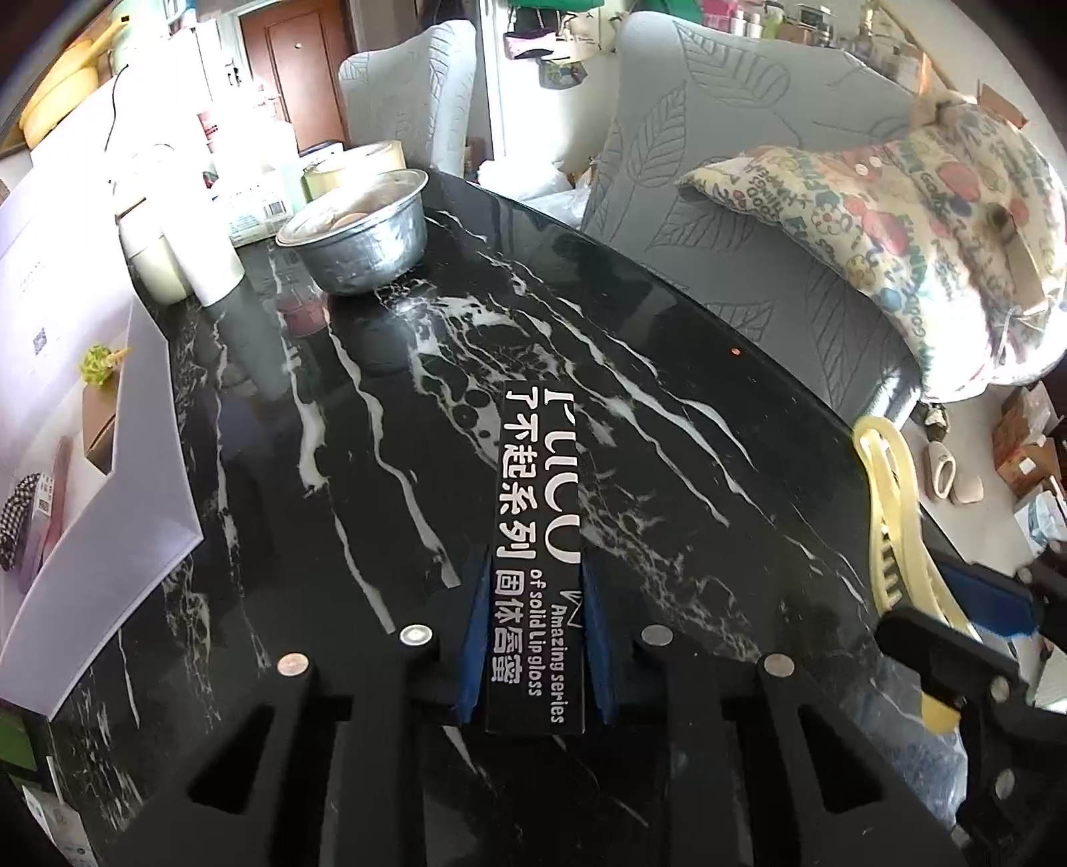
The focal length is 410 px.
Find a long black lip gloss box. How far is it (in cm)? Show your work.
Pixel: (537, 527)
Opposite edges: (493, 557), (581, 557)
Apparent span = 581 - 493 = 88 px
Physical span ~ 2.4 cm
Distance = focal length * physical span / apparent span = 410 * 2.4 / 88 = 11.2 cm
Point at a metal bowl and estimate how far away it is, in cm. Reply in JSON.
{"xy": [357, 234], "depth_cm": 17.6}
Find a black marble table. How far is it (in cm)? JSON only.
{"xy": [401, 467], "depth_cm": 15.4}
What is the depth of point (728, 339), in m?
0.188
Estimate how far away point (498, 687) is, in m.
0.090
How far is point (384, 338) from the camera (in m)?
0.198
